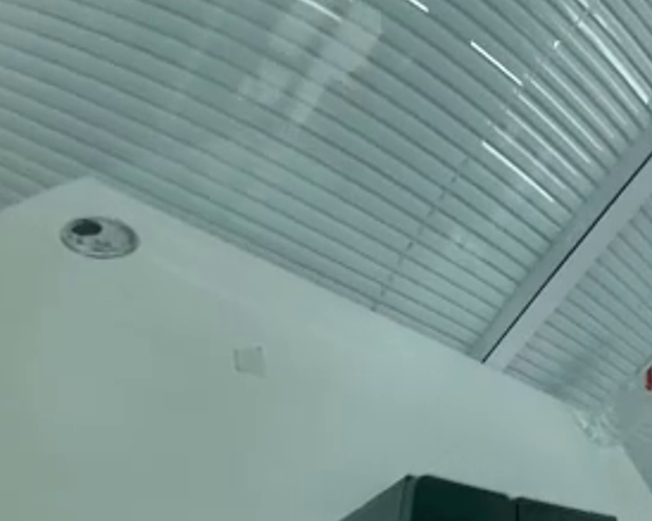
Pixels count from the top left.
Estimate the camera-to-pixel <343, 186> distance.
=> 16.7 inches
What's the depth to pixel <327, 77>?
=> 15.4 inches
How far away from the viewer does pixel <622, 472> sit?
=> 12.5 inches
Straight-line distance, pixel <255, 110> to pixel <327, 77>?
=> 3.1 inches
